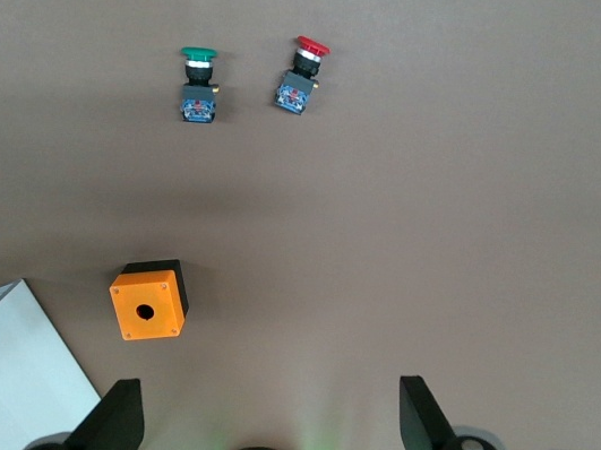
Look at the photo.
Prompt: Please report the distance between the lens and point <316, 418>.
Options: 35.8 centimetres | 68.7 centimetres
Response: 68.7 centimetres

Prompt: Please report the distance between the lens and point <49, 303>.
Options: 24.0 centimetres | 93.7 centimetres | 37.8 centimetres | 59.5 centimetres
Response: 59.5 centimetres

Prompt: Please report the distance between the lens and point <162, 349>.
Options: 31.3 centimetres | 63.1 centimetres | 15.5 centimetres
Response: 63.1 centimetres

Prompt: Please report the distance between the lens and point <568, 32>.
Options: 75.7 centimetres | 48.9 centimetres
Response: 48.9 centimetres

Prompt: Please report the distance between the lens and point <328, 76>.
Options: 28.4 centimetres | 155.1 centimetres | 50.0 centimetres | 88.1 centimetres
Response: 50.0 centimetres

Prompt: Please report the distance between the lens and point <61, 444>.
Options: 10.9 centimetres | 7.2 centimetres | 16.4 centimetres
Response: 10.9 centimetres

